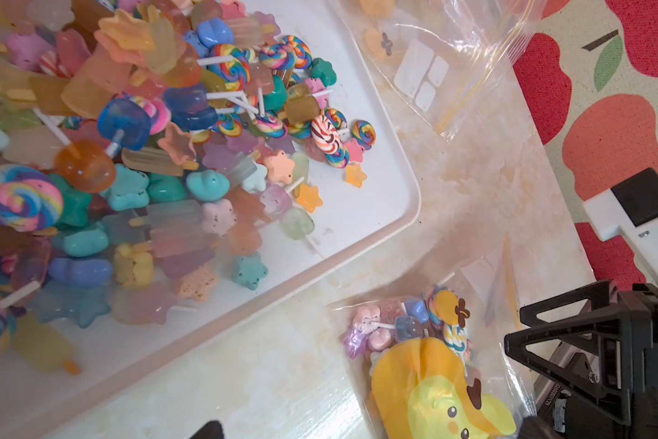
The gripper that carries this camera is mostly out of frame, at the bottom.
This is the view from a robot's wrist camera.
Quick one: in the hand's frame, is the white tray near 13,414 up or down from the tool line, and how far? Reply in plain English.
You'd move 3.5 cm down.

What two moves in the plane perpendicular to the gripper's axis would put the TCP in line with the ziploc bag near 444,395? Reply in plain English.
The gripper should go 5.6 cm right and 9.5 cm down.

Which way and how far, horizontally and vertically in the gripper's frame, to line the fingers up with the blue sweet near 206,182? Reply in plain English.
In the tool frame, pointing the fingers straight at the blue sweet near 206,182 calls for a shift of 9.3 cm left and 4.4 cm up.

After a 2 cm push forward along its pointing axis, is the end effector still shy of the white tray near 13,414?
yes

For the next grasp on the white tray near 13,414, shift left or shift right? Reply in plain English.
The white tray near 13,414? left.

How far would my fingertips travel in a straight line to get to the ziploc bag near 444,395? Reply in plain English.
It measures 14.6 cm.

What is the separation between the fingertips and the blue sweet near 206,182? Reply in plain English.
It's 15.5 cm.

